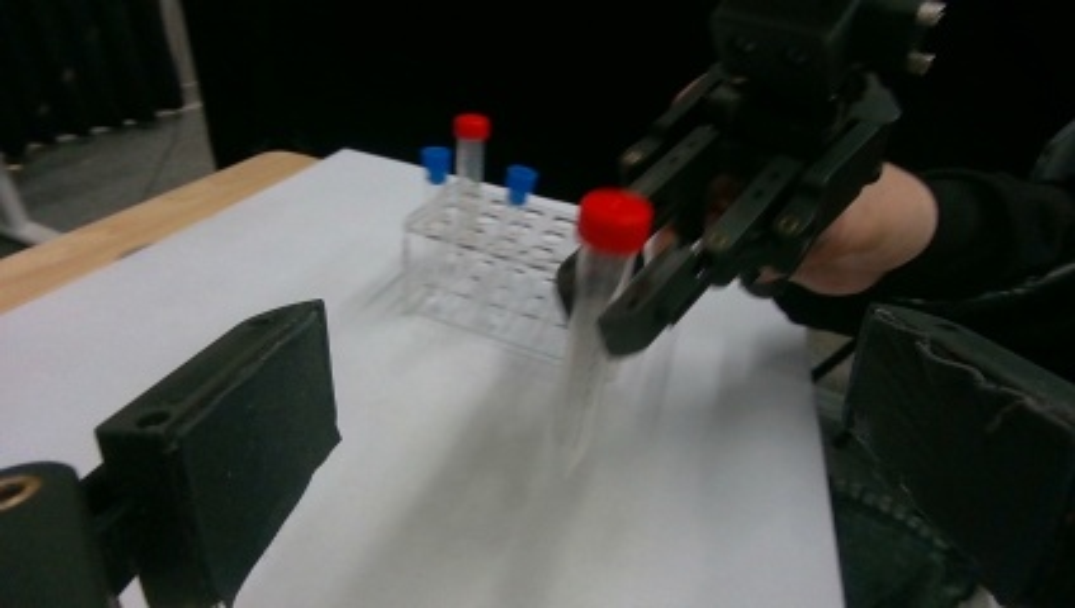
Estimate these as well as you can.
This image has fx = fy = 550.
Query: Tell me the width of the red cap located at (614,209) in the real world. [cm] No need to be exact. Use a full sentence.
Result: Side to side, the width of the red cap located at (614,209) is about 2 centimeters.
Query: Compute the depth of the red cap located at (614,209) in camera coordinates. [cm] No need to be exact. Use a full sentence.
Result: The camera depth at the red cap located at (614,209) is 16 centimeters.
